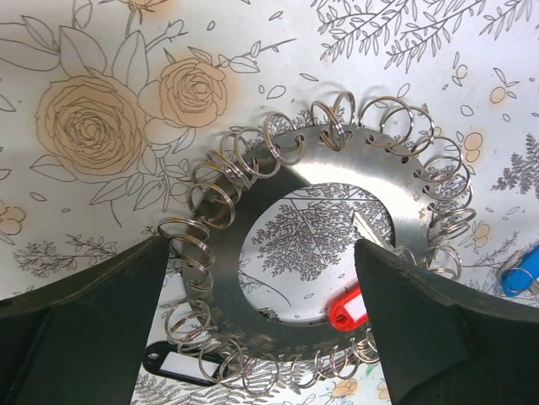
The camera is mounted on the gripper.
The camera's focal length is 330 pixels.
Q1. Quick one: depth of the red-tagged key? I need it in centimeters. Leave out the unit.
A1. 19.0

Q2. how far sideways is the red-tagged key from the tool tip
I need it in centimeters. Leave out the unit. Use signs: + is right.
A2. 5.0

